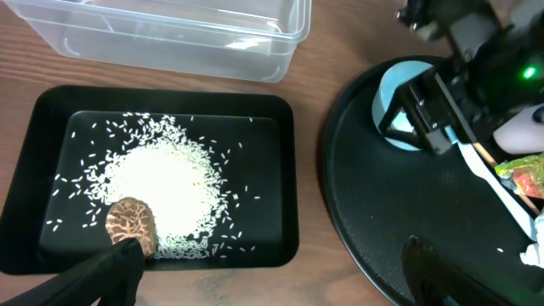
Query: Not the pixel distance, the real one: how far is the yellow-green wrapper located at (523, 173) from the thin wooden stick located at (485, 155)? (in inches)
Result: 1.8 inches
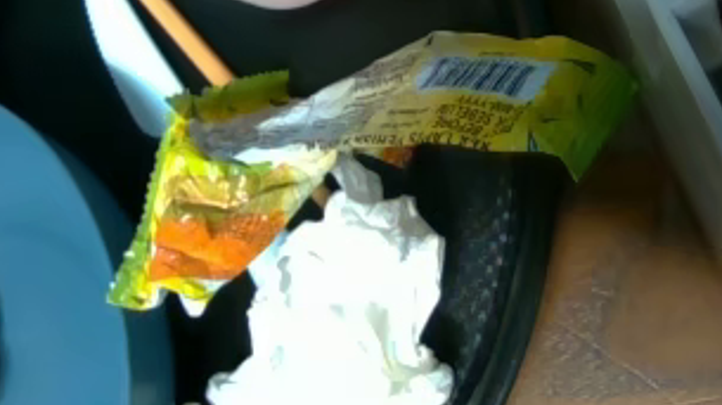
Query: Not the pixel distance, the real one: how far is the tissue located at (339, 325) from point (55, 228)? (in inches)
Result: 5.0 inches
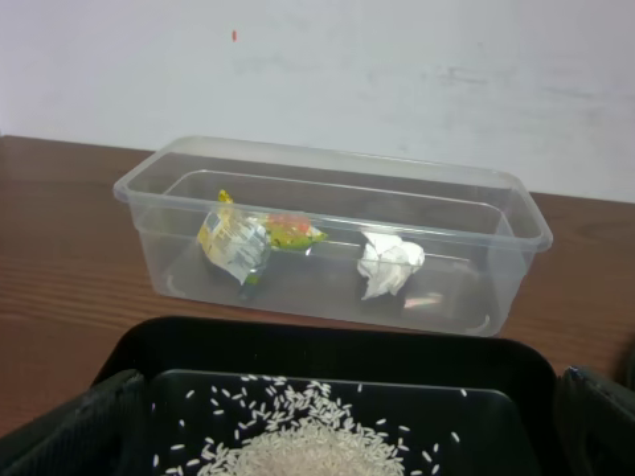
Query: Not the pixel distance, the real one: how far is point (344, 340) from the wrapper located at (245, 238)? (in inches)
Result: 4.0 inches
